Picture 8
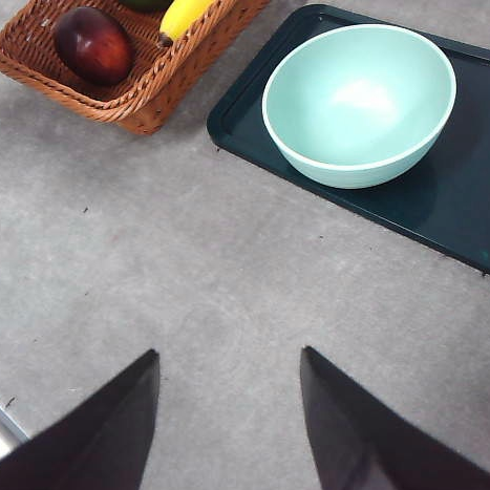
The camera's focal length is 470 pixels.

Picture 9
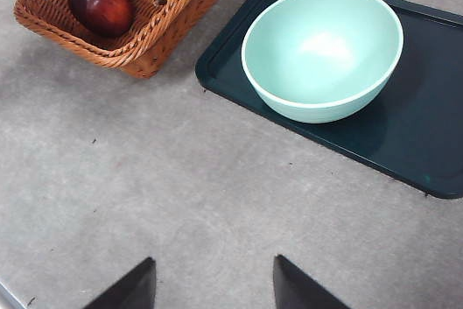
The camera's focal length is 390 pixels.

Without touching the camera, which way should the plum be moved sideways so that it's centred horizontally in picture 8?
Right.

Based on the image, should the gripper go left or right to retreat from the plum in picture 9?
Right.

